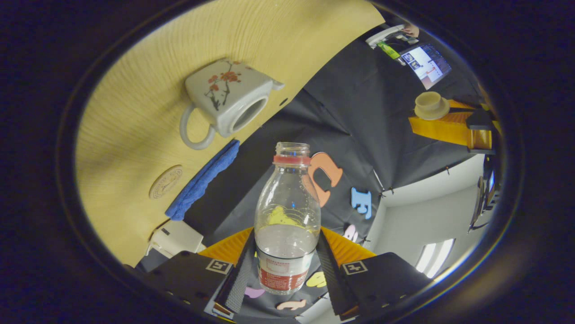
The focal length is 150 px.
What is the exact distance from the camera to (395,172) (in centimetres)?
121.5

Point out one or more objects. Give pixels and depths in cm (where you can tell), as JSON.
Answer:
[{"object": "wooden table", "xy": [148, 67]}, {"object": "cream teapot lid", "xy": [430, 104]}, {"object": "round coaster", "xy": [166, 182], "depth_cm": 22.6}, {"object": "clear water bottle", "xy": [287, 211]}]

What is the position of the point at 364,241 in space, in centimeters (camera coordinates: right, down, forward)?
(73.4, 84.7, 107.8)

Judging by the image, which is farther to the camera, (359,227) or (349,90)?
(359,227)

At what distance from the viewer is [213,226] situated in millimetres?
545

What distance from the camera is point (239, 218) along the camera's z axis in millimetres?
606

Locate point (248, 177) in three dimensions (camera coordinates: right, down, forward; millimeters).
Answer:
(-194, 65, 660)

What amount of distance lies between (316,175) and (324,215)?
312 millimetres

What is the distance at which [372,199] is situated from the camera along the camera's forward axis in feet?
4.23

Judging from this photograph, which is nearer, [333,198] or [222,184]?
[222,184]

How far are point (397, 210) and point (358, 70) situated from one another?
2922mm

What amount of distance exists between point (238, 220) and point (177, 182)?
407 mm

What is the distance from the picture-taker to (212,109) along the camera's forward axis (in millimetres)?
87

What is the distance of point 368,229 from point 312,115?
132.3 cm

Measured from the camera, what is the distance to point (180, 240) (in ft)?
1.11

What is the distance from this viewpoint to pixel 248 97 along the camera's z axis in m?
0.10

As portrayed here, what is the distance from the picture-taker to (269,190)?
0.11m

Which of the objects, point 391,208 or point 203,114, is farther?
point 391,208
